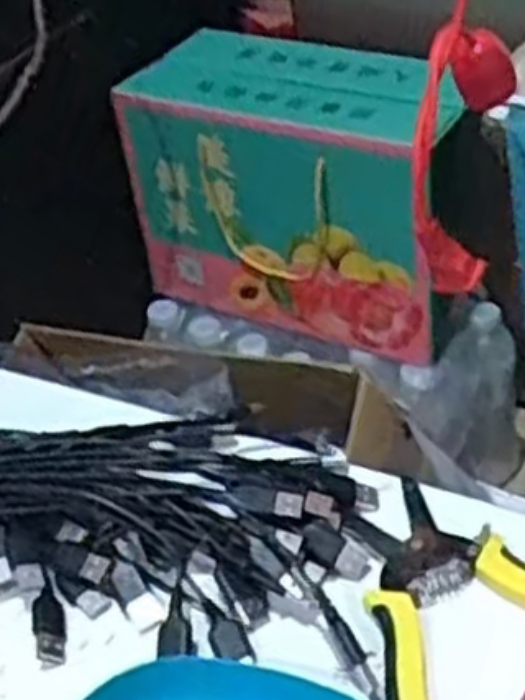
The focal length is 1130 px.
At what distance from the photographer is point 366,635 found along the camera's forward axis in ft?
1.626

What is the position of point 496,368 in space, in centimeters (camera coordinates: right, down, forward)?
(23.6, 1.8, 112.6)

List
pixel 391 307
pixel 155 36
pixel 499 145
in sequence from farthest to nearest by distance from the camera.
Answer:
pixel 155 36, pixel 391 307, pixel 499 145

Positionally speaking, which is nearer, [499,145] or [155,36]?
[499,145]

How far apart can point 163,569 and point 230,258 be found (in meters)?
0.597

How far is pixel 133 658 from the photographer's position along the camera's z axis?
50.9 cm

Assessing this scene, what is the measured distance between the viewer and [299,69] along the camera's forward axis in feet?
3.357

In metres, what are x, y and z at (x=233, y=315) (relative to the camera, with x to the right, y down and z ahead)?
(-0.029, -0.035, 1.155)

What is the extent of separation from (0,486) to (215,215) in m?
0.556

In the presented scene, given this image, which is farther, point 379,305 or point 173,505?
point 379,305

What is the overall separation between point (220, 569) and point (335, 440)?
341 mm

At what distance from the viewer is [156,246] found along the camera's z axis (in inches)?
45.91

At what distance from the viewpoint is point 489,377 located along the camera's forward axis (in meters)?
1.119

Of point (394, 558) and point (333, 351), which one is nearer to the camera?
point (394, 558)

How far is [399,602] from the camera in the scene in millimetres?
494

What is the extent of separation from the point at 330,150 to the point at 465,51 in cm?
41.9

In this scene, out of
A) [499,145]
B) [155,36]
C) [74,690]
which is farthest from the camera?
[155,36]

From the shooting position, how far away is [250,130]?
0.971 meters

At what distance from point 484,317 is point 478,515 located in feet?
1.923

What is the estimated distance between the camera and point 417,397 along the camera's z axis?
105.8cm

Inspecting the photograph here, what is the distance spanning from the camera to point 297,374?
2.662 feet

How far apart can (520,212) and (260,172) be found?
0.857ft

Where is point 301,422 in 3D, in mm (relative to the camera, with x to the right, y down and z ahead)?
(29, 54, 846)
